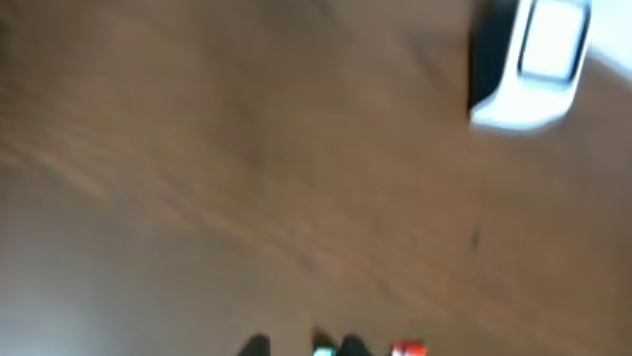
What is the distance between the camera and point (86, 50)?

35.3 centimeters.

From this vantage point, how far off is point (235, 16)?

40.0 centimeters.

Straight-line distance, point (86, 50) to point (332, 343)?

31.2 centimeters.

At what distance from the camera does point (239, 200) appear?

38.3 centimeters.

What distance is point (419, 164) from the camera at?

45.0 centimeters.

Please tell me the depth of point (235, 44) as seen from the camera.

39.7 centimeters.

